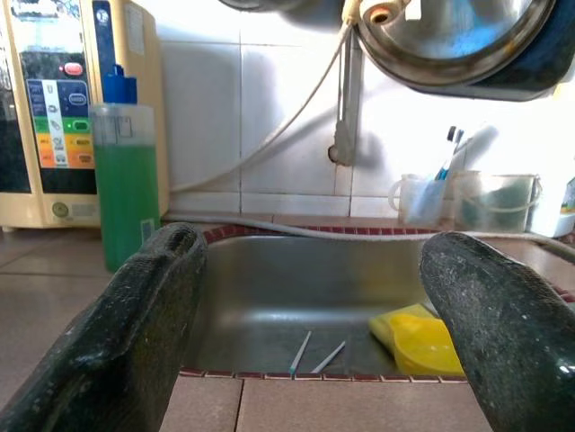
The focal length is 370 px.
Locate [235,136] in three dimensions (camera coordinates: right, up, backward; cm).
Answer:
(-9.3, 13.0, -60.0)

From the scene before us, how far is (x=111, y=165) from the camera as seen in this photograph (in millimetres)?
348

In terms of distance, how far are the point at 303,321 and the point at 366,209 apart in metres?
0.221

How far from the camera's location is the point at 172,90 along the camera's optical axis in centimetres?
58.0

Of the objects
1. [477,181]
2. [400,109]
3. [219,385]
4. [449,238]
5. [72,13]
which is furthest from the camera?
[400,109]

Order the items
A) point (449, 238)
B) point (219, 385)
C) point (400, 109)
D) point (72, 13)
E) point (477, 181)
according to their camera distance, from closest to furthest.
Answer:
point (449, 238)
point (219, 385)
point (72, 13)
point (477, 181)
point (400, 109)

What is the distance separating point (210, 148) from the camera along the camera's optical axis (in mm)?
604

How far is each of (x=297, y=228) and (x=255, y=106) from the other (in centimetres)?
21.1

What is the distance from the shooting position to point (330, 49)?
22.46 inches

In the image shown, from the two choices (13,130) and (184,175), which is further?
(184,175)

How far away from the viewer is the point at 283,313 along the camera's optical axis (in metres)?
0.571

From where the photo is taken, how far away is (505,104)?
0.596m

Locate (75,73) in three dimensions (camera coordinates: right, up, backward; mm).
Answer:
(-244, 159, -404)

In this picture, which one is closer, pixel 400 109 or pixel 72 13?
pixel 72 13

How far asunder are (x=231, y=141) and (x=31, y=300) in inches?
14.45

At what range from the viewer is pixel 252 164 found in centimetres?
61.3

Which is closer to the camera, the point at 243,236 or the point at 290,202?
the point at 243,236

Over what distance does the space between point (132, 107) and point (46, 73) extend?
0.465ft

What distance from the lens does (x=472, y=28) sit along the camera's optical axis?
0.488 meters

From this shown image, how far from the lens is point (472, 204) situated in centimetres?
53.2

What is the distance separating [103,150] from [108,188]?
3.7 cm

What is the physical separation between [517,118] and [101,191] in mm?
632

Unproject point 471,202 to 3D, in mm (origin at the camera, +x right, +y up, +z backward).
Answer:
(264, 18, -532)
